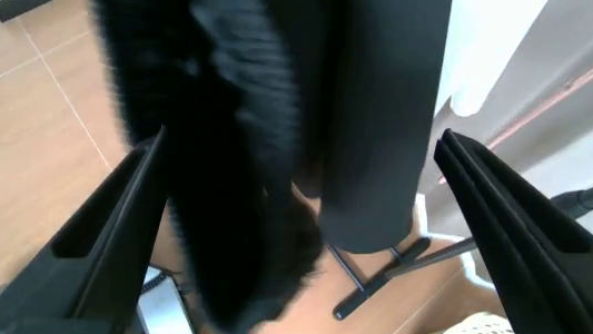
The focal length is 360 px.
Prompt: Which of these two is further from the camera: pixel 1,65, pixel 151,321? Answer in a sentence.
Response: Of pixel 1,65 and pixel 151,321, the more remote from the camera is pixel 1,65.

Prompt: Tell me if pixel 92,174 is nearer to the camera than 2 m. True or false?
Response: True

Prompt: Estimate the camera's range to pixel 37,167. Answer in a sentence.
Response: Along the camera's viewing axis, pixel 37,167 is 1.28 m out.

